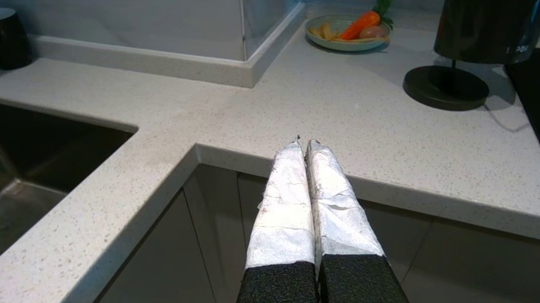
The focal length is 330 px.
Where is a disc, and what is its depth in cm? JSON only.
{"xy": [445, 86], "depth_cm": 55.8}
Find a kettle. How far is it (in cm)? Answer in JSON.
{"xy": [490, 19], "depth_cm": 43.3}
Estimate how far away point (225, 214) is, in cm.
60.7
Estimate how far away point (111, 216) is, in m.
0.377
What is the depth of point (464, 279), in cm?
50.2
